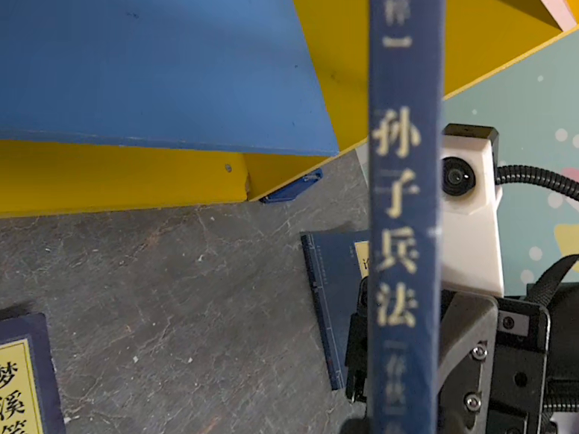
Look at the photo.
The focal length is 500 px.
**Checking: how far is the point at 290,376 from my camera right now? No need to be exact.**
The point at 290,376 sits about 59 cm away.

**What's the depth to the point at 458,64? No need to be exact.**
About 44 cm from the camera.

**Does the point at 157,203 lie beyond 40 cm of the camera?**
yes

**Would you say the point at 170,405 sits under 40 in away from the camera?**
yes

